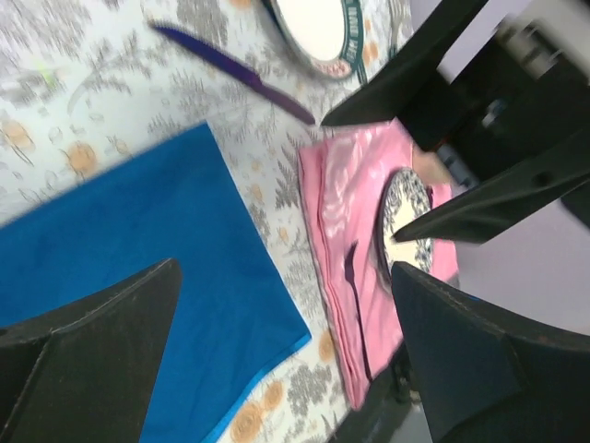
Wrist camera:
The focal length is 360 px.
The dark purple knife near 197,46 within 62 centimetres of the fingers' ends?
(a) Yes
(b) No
a
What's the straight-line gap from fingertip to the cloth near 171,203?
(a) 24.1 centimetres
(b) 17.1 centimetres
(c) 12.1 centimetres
b
